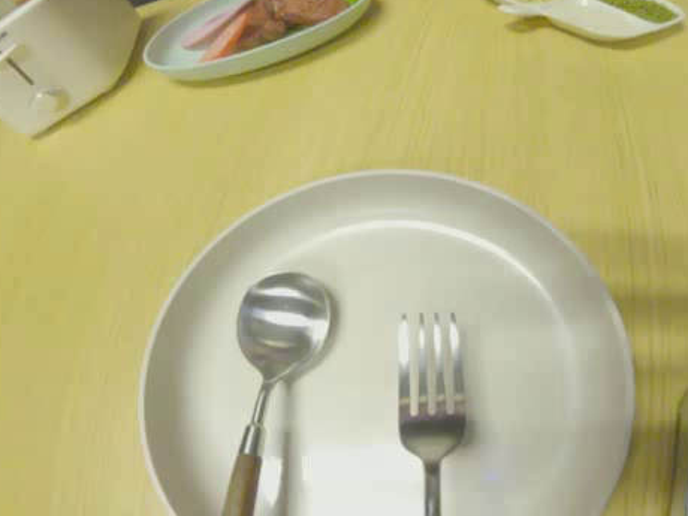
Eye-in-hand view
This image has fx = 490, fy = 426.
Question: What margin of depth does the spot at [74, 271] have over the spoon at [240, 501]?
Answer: 14.6 cm

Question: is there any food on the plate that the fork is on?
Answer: no, just cutlery

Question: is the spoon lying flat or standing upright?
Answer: lying flat

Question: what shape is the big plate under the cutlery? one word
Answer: round

